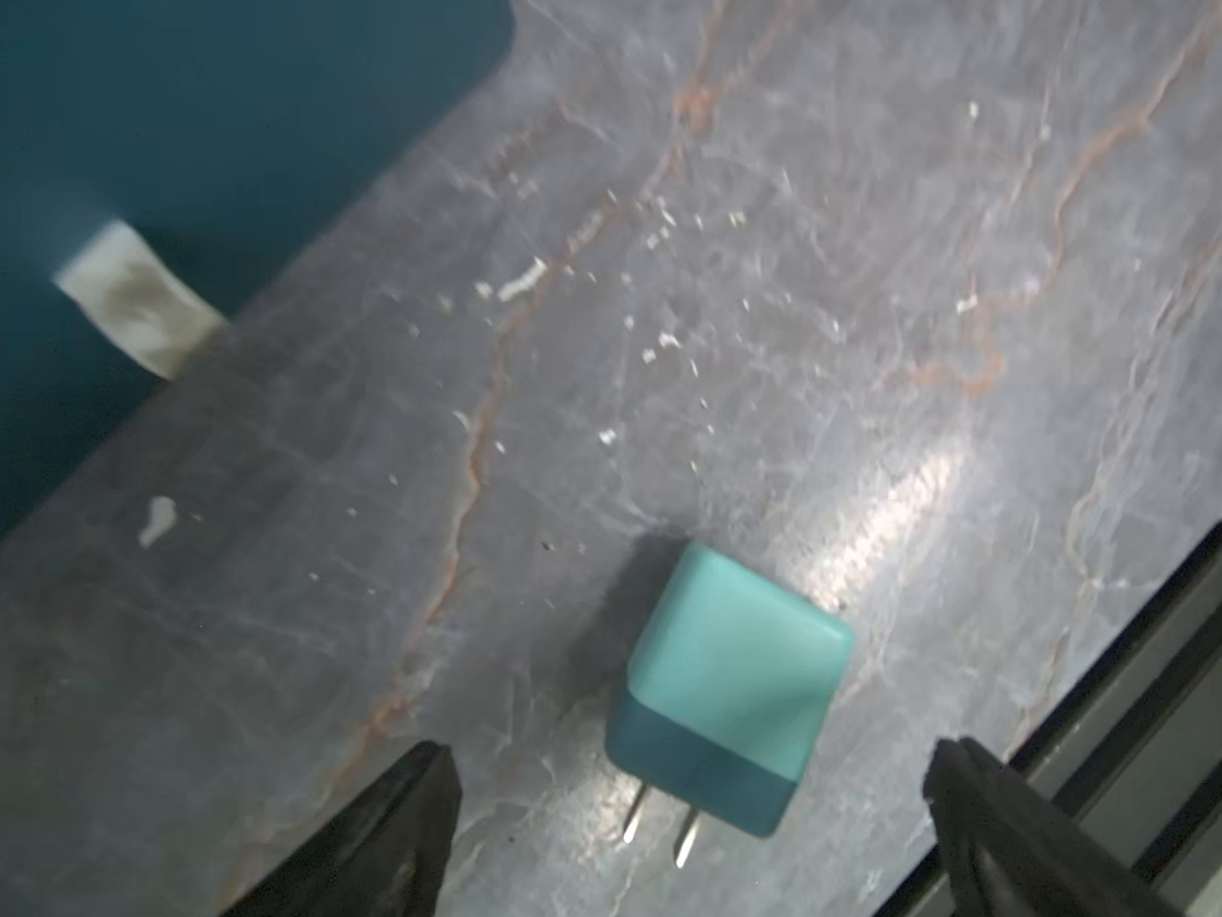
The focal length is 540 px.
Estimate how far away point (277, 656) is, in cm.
12.6
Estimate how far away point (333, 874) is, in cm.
6.4
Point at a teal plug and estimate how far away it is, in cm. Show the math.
Location: (736, 668)
Opposite edges: (627, 676), (809, 758)
Apparent size = sqrt((809 - 627)^2 + (758 - 676)^2) = 200 px
Real size: about 4.1 cm
Distance = focal length * real size / apparent size = 540 * 4.1 / 200 = 11.1 cm
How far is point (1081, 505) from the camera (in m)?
0.149
